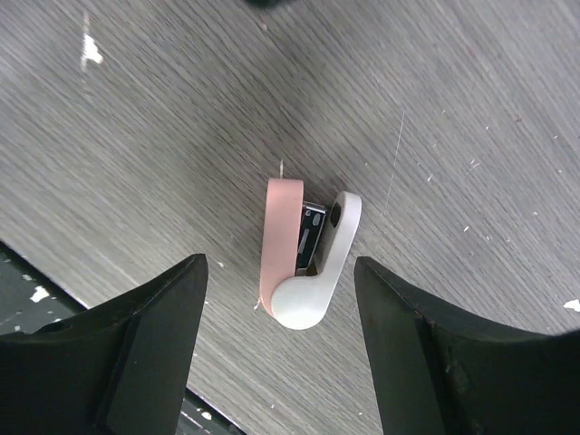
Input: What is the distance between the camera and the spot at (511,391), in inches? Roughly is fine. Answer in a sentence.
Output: The distance between the camera and the spot at (511,391) comes out to 2 inches.
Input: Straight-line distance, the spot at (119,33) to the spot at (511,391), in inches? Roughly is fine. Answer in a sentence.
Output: Measured point to point, the spot at (119,33) and the spot at (511,391) are 7 inches apart.
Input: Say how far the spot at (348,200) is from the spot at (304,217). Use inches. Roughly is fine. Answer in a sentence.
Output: Measured point to point, the spot at (348,200) and the spot at (304,217) are 1 inch apart.
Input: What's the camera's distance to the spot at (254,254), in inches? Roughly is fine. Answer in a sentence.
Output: The distance from the camera to the spot at (254,254) is 7 inches.
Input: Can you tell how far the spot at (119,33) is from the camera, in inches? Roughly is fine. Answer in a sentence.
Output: The distance from the camera to the spot at (119,33) is 6 inches.
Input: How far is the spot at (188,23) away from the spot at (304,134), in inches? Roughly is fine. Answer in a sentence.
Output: The spot at (188,23) and the spot at (304,134) are 3 inches apart.
